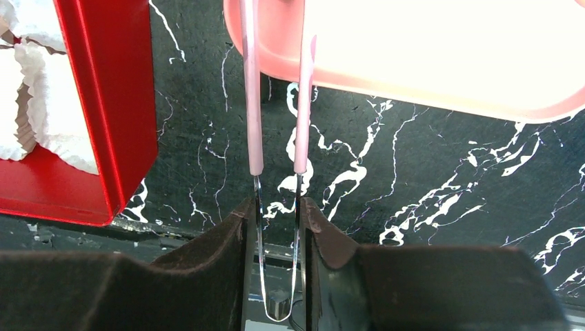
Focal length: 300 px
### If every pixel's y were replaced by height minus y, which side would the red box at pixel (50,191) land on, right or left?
left

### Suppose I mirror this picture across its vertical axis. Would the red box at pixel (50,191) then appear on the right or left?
right

